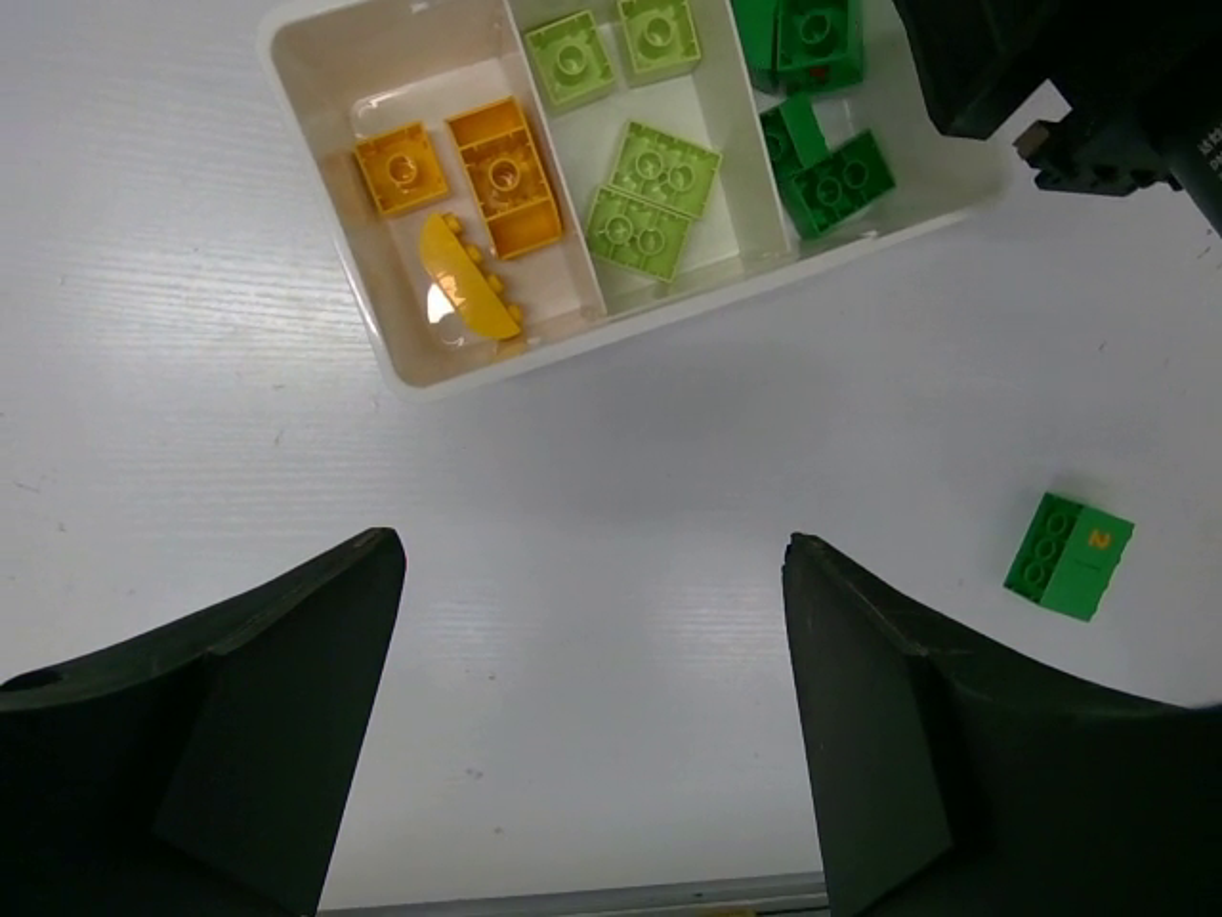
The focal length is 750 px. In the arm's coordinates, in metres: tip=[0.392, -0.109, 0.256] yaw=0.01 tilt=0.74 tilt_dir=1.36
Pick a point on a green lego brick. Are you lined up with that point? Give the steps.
Green lego brick: at (663, 170)
Where the gripper would land, going straight down: (509, 421)
Offset right in the picture ~ 0.073 m
Offset up in the picture ~ 0.120 m
Picture right, in the arm's axes = (cos(yaw), sin(yaw)) = (cos(0.01), sin(0.01)) = (1.000, 0.010)
Picture up, in the arm's axes = (-sin(yaw), cos(yaw)) = (-0.010, 1.000)
Move = offset right * picture right + offset up * picture up = 0.073 * (1.000, 0.010) + 0.120 * (-0.010, 1.000) = (0.072, 0.121) m
New position = tip + move = (0.392, -0.109) + (0.072, 0.121) = (0.464, 0.012) m
Length of the move = sqrt(0.072**2 + 0.121**2) = 0.141 m
Lined up (within 0.02 m)? 0.141 >= 0.02, so no
